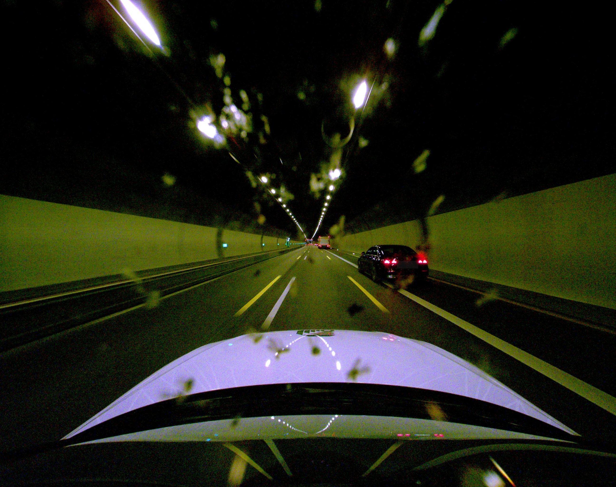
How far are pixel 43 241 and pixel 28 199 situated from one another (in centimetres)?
155

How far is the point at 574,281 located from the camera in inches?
233

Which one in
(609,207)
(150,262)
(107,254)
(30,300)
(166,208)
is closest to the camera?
(609,207)

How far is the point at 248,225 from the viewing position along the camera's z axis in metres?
32.7

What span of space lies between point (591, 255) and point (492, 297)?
2.38 meters

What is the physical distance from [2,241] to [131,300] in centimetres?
585

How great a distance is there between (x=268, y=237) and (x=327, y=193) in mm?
25657

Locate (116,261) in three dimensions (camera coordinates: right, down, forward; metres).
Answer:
(-9.77, 0.95, 11.49)

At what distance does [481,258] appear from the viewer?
934 centimetres

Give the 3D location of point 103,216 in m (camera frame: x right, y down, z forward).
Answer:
(-9.76, -1.20, 10.78)

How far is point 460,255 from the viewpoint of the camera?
1070 cm

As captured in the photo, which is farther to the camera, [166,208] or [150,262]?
[166,208]

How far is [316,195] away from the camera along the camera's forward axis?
101ft

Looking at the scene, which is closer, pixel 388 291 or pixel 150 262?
pixel 388 291

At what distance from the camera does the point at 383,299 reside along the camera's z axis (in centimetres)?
627

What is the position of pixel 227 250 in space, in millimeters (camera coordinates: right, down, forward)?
(-9714, 936, 26234)

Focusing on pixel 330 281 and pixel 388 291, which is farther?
pixel 330 281

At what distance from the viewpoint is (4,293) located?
23.5ft

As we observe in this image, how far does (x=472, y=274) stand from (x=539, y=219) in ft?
11.2

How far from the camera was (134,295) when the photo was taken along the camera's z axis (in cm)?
588

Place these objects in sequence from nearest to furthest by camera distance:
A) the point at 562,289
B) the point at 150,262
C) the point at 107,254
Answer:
1. the point at 562,289
2. the point at 107,254
3. the point at 150,262

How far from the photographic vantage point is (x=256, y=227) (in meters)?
37.3

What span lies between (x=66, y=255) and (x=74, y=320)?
7.30m
